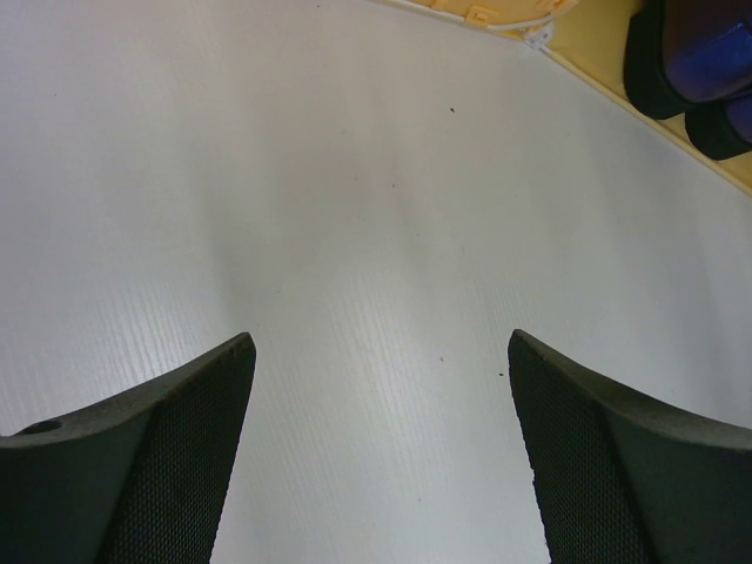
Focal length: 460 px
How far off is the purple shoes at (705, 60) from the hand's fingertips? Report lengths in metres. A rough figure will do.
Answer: 0.38
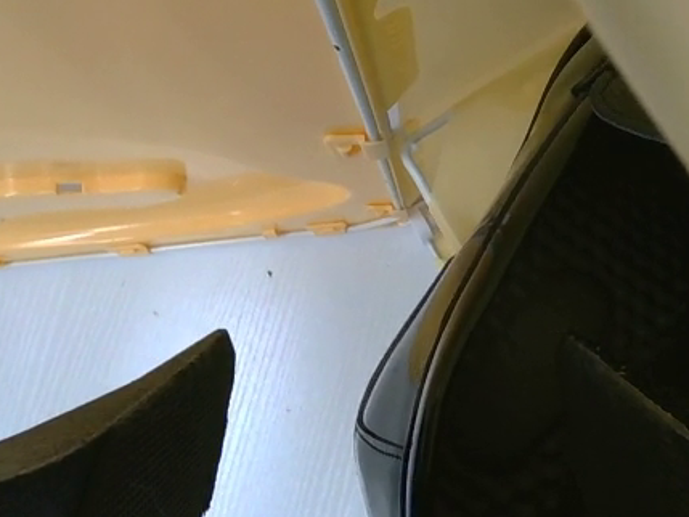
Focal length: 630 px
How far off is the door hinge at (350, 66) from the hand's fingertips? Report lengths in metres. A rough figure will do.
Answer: 0.07
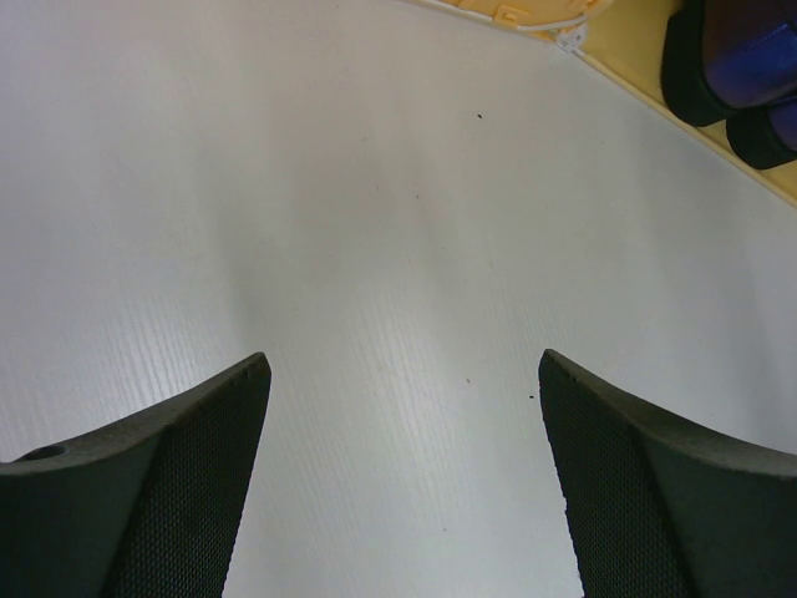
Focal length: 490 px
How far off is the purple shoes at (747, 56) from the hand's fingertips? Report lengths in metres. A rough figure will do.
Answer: 0.38
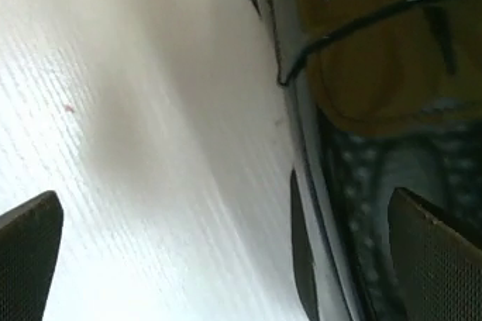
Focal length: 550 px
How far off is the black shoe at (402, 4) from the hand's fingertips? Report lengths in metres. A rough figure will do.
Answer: 0.07
